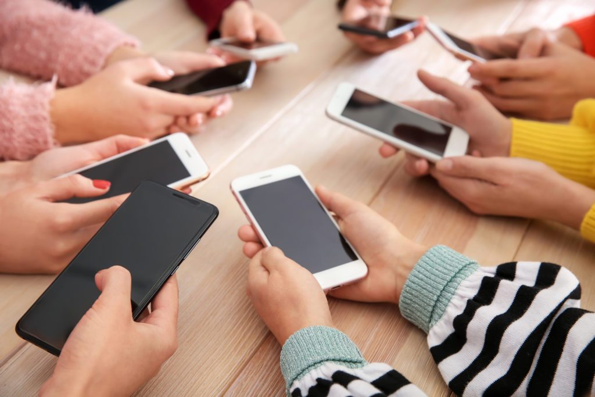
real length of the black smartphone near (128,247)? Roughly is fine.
Approximately 158 mm
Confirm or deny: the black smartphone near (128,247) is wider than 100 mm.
No
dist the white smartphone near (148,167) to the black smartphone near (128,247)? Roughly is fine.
Approximately 95 mm
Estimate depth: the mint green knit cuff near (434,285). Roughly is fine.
Approximately 464 mm
